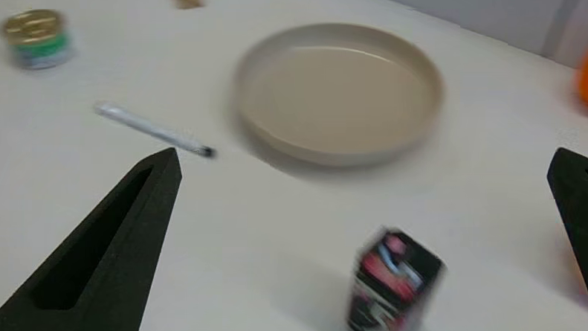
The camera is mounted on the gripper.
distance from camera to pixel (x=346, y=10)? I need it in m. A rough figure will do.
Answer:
It's roughly 0.65m from the lens.
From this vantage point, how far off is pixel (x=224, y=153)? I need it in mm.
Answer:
About 464mm.
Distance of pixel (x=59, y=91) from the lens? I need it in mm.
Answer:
Roughly 528mm.
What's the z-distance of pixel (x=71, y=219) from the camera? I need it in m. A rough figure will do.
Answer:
0.41m, roughly.
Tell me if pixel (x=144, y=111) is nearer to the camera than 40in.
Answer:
yep
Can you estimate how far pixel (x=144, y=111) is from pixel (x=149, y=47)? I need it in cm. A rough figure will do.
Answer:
Best guess: 12cm.
